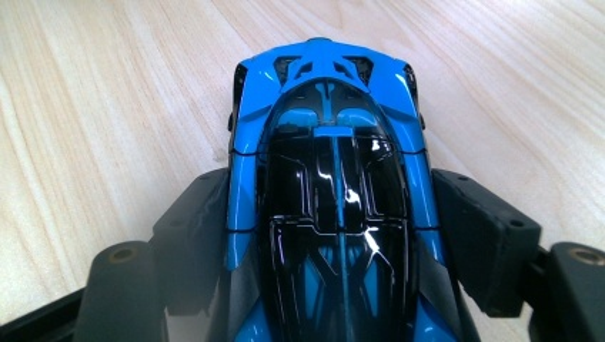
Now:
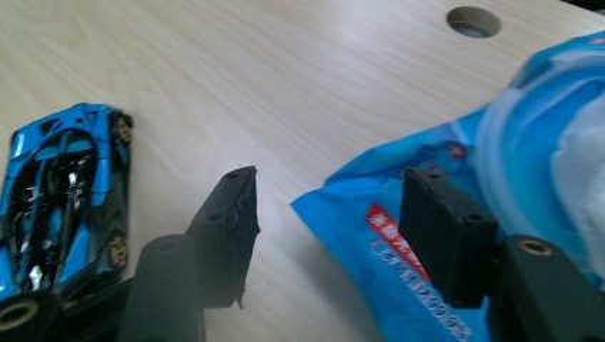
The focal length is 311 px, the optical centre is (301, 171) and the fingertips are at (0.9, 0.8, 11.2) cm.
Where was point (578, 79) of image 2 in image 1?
out of view
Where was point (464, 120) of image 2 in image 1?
out of view
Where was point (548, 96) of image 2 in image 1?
out of view
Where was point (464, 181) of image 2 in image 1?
out of view
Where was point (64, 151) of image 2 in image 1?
[337, 122]
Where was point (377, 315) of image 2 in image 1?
out of view
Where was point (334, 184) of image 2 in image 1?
out of view
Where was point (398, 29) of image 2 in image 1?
out of view
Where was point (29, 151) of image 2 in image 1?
[268, 106]
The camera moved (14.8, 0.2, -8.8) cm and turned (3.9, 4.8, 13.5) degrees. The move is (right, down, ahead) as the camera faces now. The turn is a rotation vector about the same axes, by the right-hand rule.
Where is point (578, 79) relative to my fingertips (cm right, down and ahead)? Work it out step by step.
In image 1: out of view, so can't triangulate
Depth ≈ 12.3 cm
Right of the camera ≈ 11.1 cm
Down from the camera ≈ -3.7 cm
From the fingertips = (right, down, depth) - fingertips = (11.1, -3.7, 12.3) - (0.9, 0.8, 11.2) = (10.2, -4.5, 1.1) cm
Is that point where the fingertips would close? no
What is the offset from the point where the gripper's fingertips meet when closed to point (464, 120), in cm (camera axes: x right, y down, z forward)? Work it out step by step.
In image 1: out of view, so can't triangulate
Depth ≈ 12.6 cm
Right of the camera = (x - centre x) * depth / focal length = (464 - 301) * 12.6 / 311 = 6.6 cm
Down from the camera = (y - centre y) * depth / focal length = (120 - 171) * 12.6 / 311 = -2.1 cm
From the fingertips = (right, down, depth) - fingertips = (6.6, -2.1, 12.6) - (0.9, 0.8, 11.2) = (5.7, -2.9, 1.4) cm
Is that point where the fingertips would close? no
